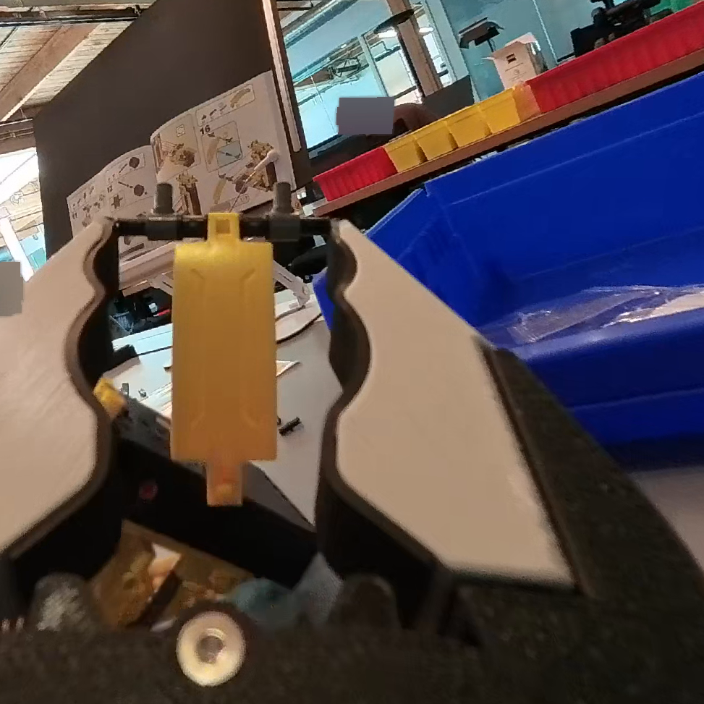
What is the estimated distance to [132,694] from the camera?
0.164ft

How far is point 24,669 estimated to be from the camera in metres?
0.049

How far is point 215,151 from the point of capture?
56.4 centimetres

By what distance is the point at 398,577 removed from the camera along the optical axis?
0.074 metres

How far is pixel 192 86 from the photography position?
576 mm

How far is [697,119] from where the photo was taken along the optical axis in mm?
437
